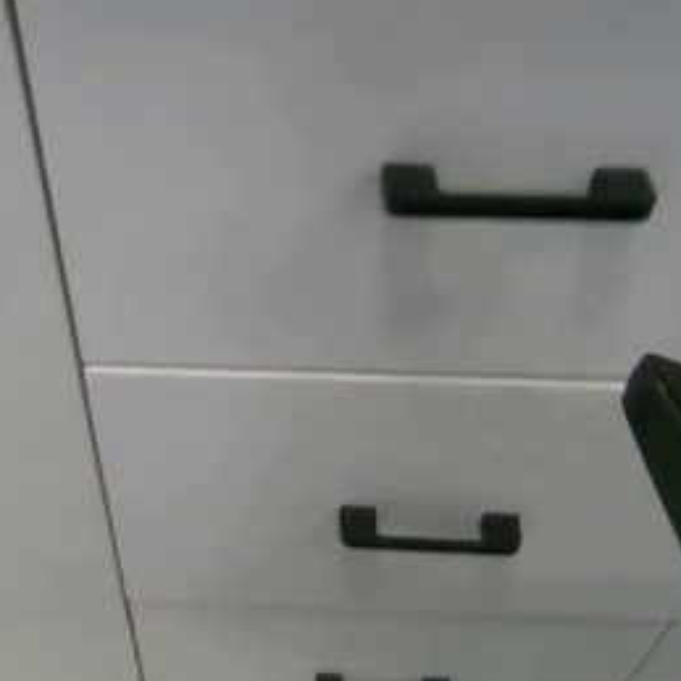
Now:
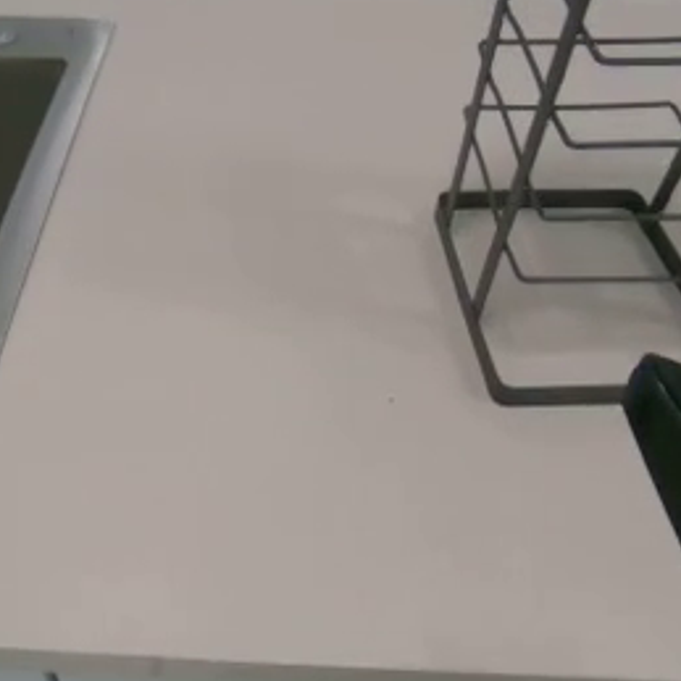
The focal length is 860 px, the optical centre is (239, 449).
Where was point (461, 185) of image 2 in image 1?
out of view
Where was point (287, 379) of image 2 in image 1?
out of view
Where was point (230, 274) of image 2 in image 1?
out of view
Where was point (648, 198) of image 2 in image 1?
out of view
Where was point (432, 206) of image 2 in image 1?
out of view
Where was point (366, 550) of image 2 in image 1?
out of view
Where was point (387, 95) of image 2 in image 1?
out of view
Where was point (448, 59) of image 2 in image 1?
out of view
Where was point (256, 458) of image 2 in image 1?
out of view
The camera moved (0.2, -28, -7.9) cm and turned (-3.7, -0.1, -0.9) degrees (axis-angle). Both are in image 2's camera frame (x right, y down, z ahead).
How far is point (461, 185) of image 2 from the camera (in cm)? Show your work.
In image 1: out of view, so can't triangulate
Estimated depth ≈ 42.3 cm
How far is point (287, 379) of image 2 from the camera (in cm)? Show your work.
In image 1: out of view, so can't triangulate
Estimated depth ≈ 35.9 cm
